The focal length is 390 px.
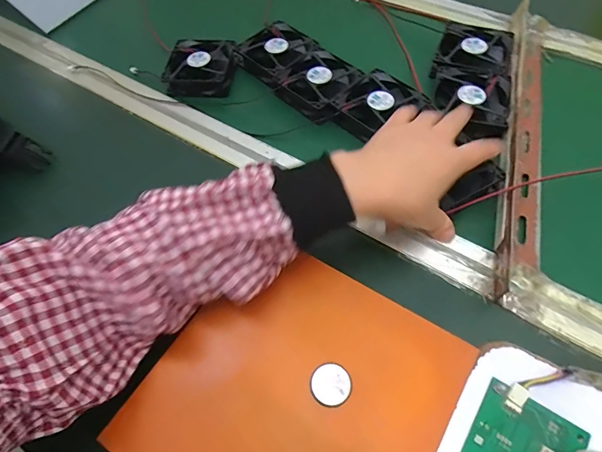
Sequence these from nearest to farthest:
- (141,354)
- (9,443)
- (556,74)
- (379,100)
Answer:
(9,443) < (141,354) < (379,100) < (556,74)

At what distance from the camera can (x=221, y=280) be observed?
26.8 centimetres

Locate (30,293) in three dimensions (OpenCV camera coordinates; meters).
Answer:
(-0.155, 0.039, 0.221)

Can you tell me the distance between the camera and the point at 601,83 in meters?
0.456

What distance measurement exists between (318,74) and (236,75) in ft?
0.358

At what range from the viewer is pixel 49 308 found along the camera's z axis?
226mm

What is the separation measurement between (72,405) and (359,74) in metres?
0.412

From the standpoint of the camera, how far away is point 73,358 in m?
0.230

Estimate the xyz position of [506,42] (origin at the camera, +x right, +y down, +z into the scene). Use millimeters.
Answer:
(247, -220, 462)

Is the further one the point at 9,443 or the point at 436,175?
the point at 436,175

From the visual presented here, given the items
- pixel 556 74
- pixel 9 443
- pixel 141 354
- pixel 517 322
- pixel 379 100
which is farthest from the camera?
pixel 556 74

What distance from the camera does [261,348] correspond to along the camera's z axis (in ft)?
0.981

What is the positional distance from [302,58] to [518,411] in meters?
0.417

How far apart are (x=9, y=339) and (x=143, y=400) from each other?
112 millimetres

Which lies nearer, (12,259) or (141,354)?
(12,259)

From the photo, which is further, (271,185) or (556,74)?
(556,74)

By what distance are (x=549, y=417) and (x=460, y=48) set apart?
1.276ft

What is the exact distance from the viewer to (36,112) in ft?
2.486

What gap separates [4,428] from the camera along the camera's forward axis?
0.658ft

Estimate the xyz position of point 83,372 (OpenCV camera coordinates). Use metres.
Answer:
(-0.135, 0.091, 0.239)

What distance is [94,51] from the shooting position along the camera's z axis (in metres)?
0.728

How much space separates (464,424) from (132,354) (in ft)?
0.784

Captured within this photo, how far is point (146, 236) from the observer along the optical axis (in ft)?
0.851
